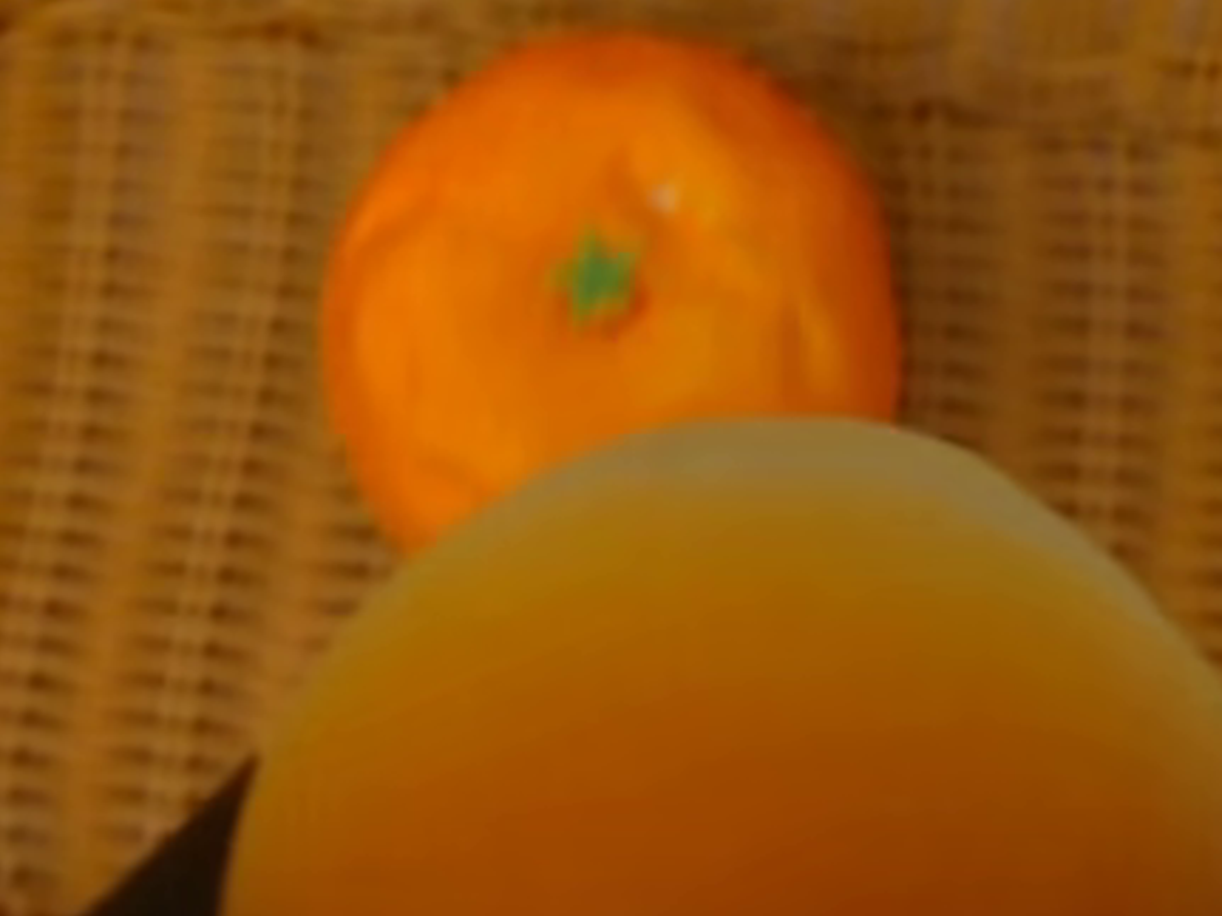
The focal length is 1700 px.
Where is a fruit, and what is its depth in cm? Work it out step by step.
Location: (616, 239)
Edges: (321, 334), (865, 186)
Span in pixels = sqrt((865 - 321)^2 + (334 - 186)^2) = 564 px
Actual span: about 7.0 cm
Depth = focal length * actual span / span in pixels = 1700 * 7.0 / 564 = 21.1 cm
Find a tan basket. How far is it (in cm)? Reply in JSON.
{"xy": [1203, 21], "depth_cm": 24.2}
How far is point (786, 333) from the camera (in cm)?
20.3
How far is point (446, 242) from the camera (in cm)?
20.2
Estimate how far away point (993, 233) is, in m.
0.25
